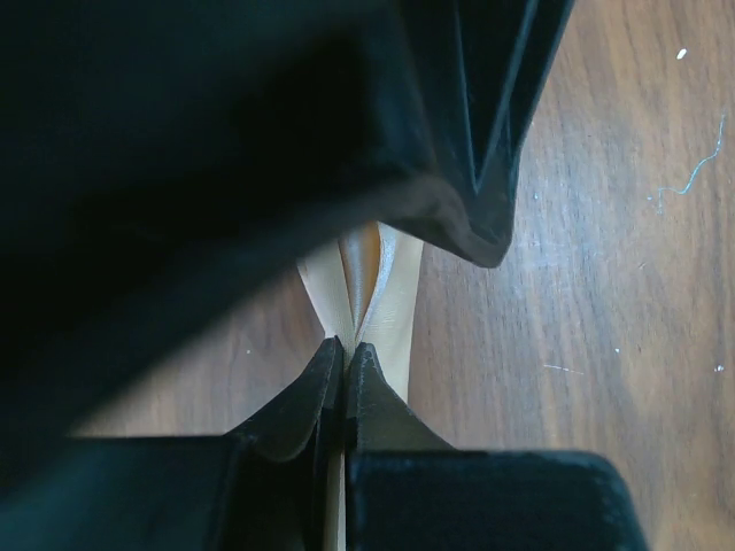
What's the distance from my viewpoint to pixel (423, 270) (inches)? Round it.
~9 inches
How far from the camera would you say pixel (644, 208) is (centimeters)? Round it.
~21 centimeters
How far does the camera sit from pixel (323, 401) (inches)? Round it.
~4 inches
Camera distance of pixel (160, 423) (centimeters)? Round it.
~23 centimeters
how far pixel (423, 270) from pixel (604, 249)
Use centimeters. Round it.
~9 centimeters
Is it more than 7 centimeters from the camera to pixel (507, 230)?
yes
